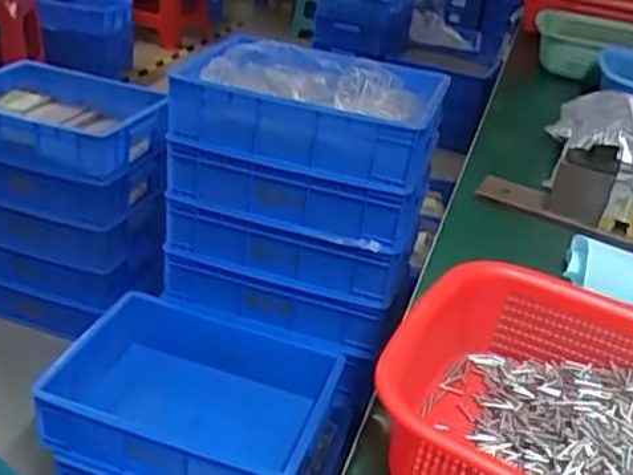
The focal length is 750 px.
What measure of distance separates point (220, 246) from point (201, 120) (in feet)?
0.722

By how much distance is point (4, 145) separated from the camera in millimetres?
1477

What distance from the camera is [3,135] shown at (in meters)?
1.465

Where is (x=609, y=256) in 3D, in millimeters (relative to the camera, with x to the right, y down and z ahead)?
(267, 18, 691)

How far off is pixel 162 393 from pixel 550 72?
89.6 centimetres

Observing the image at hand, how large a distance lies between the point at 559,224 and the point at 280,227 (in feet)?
1.725

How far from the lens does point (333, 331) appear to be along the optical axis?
49.29 inches

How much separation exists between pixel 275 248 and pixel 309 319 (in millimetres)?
133

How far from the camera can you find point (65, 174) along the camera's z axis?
1.464 m

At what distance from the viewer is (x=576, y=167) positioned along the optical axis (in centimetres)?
76.7

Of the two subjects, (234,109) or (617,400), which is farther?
(234,109)

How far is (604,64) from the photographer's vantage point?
1.193 m

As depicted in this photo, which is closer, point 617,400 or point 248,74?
point 617,400

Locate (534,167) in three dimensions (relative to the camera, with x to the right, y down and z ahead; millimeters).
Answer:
(298, -95, 1035)

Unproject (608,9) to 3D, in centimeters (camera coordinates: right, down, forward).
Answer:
(53.9, -42.1, 140.1)

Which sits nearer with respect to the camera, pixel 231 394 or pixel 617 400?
pixel 617 400

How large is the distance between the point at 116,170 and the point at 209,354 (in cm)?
42.9

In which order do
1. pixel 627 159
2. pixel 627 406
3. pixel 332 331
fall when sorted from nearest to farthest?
pixel 627 406 → pixel 627 159 → pixel 332 331

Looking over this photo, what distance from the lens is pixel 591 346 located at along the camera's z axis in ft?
1.751

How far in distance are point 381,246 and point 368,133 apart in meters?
0.182

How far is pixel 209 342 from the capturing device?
131.4 centimetres

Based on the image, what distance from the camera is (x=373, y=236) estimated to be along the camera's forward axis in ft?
3.815

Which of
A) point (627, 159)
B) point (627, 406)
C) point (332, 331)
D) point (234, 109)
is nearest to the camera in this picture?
point (627, 406)
